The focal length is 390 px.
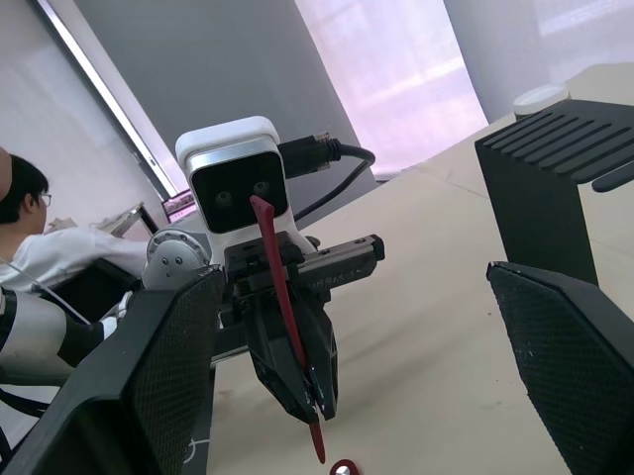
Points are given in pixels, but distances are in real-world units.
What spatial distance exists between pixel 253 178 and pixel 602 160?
0.131 metres

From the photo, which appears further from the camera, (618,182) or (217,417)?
(217,417)

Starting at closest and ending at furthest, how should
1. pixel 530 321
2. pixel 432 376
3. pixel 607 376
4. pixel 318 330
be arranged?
pixel 607 376 → pixel 530 321 → pixel 318 330 → pixel 432 376

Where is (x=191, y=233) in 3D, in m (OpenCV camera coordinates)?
(-0.088, -0.003, 0.274)

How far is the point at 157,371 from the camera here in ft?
0.211

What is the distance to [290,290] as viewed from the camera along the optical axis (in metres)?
0.183

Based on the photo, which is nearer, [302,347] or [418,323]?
[302,347]

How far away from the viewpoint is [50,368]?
320 mm

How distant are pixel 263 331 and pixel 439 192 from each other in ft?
1.565

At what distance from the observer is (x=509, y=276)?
9.2 cm

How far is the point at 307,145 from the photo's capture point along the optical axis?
0.638ft

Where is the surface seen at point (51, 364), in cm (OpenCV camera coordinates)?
(-22.0, 10.4, 32.0)

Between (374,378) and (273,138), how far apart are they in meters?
0.227

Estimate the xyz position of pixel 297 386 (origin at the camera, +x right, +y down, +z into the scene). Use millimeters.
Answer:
(-8, 54, 143)

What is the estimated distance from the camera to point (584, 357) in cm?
6.7

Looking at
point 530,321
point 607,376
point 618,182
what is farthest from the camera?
point 618,182

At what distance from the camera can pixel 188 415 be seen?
7.7cm

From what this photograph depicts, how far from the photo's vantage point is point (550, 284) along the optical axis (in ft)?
0.248

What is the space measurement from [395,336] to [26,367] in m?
0.302

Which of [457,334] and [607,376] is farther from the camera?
[457,334]

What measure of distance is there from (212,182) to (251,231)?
30 mm

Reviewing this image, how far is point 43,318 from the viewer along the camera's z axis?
0.321 metres

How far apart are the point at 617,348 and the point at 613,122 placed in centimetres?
11.8
